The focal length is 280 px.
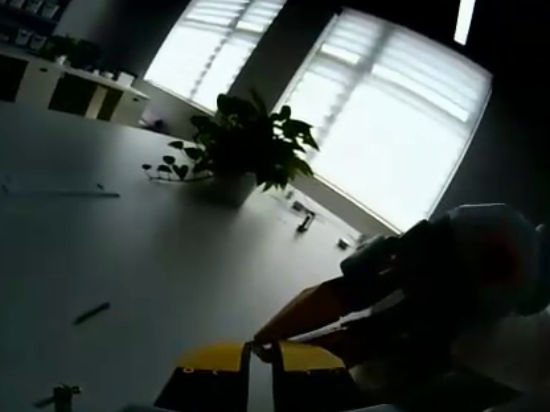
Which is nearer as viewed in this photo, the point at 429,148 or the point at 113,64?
the point at 429,148

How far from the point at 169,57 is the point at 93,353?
4.204 m

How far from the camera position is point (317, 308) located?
13.2cm

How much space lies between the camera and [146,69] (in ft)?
11.871

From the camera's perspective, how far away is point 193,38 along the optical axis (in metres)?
3.305

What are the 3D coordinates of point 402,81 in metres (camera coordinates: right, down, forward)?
(1.219, -1.186, 2.270)

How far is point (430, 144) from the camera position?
2.190 m

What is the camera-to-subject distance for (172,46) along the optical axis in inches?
135.72

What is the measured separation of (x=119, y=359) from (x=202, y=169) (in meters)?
0.601

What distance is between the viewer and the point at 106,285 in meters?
0.294

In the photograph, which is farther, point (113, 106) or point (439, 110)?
point (113, 106)

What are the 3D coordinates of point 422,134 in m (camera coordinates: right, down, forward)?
(1.332, -0.656, 2.218)

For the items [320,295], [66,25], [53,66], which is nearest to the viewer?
[320,295]

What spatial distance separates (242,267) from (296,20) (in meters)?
3.032

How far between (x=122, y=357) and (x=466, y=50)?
3.147m

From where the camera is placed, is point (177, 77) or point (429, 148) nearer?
point (429, 148)

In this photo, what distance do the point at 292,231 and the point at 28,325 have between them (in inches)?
34.18

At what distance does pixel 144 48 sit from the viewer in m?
3.663

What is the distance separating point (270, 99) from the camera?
270.6 cm

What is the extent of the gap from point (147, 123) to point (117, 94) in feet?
2.368

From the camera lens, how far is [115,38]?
156.87 inches

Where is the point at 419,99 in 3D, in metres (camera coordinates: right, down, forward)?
(1.349, -0.991, 2.214)

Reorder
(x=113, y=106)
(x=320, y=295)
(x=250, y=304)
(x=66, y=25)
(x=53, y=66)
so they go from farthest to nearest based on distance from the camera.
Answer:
1. (x=66, y=25)
2. (x=113, y=106)
3. (x=53, y=66)
4. (x=250, y=304)
5. (x=320, y=295)
